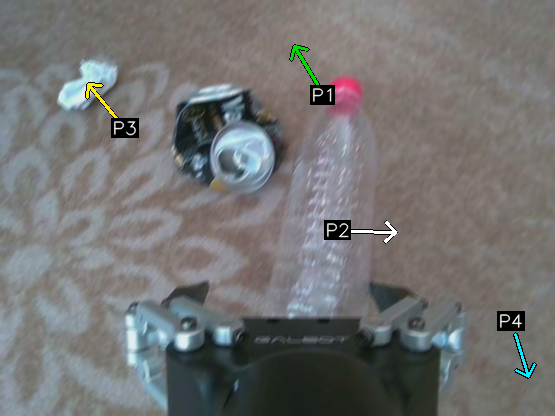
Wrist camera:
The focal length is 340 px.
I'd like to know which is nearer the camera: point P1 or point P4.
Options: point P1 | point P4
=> point P4
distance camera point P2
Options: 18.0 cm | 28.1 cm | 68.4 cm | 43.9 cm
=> 28.1 cm
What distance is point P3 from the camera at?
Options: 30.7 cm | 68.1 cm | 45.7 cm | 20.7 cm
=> 30.7 cm
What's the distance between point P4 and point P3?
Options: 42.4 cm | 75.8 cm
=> 42.4 cm
